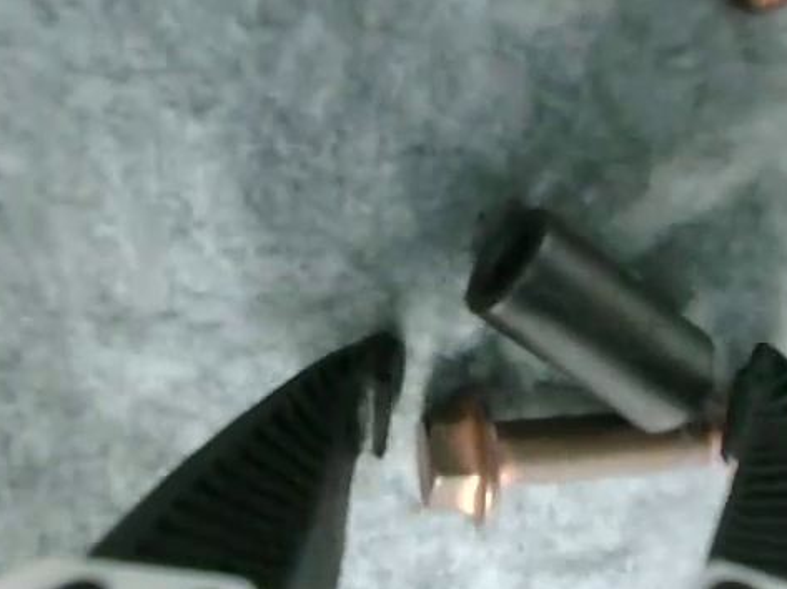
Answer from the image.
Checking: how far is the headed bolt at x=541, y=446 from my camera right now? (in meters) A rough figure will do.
0.11
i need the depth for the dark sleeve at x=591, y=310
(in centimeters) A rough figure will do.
10
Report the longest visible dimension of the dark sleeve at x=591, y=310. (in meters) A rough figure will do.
0.04
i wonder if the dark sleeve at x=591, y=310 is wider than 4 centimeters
no
